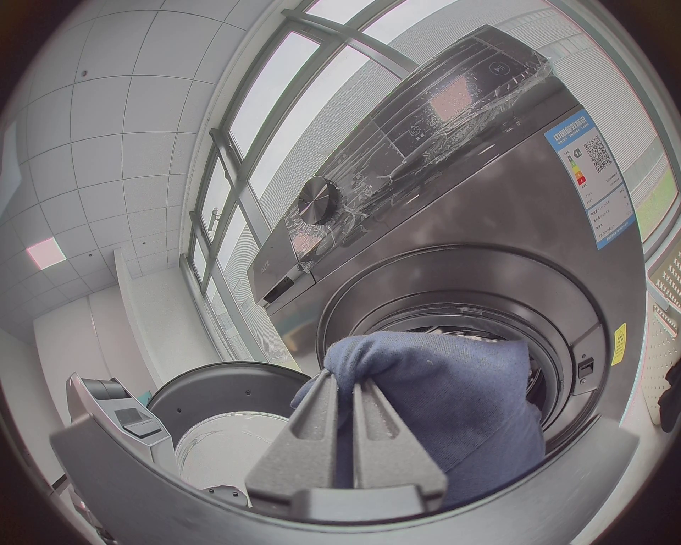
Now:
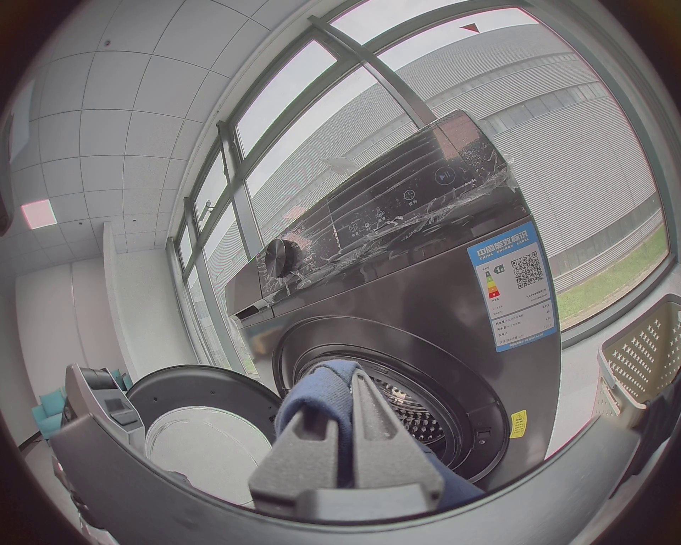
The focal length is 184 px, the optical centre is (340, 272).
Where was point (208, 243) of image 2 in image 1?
[221, 251]
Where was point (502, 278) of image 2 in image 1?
[582, 162]
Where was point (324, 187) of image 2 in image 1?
hidden
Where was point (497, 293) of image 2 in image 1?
[583, 178]
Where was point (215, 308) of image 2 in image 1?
[239, 317]
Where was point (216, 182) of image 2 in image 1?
[220, 189]
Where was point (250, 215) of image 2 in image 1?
[260, 216]
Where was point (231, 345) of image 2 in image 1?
[261, 353]
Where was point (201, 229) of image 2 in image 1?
[212, 239]
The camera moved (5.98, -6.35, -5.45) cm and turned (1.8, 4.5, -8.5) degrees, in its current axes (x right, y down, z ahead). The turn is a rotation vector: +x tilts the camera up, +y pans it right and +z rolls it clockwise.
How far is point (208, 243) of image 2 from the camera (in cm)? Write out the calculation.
Same point in image 1: (221, 251)
Lens distortion: too large to triangulate
Estimated depth ~ 220.0 cm
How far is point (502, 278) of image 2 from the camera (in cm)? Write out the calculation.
Same point in image 1: (582, 162)
Lens distortion: too large to triangulate
Estimated depth ~ 13.1 cm
